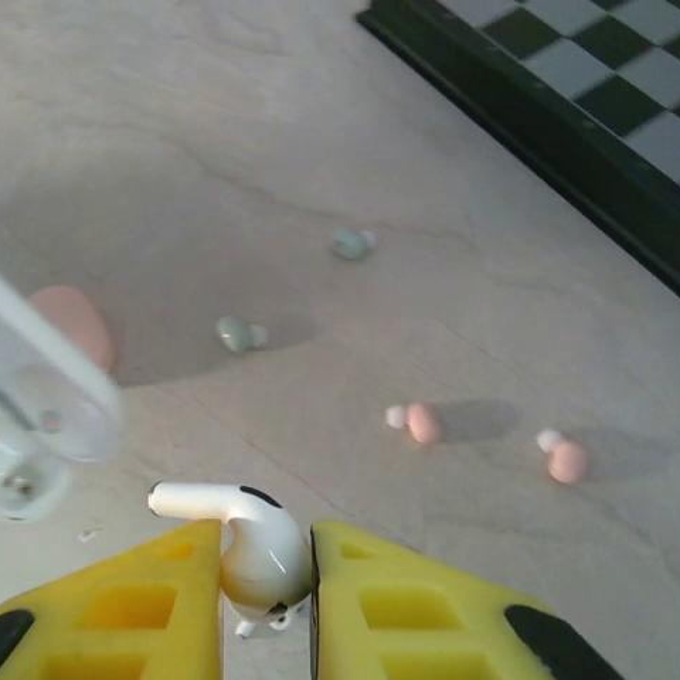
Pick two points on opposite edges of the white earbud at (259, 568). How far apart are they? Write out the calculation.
Actual size ≈ 2.6 cm
Edge pixels: (200, 483), (292, 615)
Size in the image = sqrt((292 - 200)^2 + (615 - 483)^2) = 161 px
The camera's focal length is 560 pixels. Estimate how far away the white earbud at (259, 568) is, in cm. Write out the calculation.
Depth = focal length * actual size / size in the image = 560 * 2.6 / 161 = 9.0 cm
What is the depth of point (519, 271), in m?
0.329
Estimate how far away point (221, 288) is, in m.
0.328
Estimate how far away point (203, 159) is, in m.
0.371
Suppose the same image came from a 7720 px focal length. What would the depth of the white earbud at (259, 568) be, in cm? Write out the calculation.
Depth = focal length * actual size / size in the image = 7720 * 2.6 / 161 = 124.7 cm
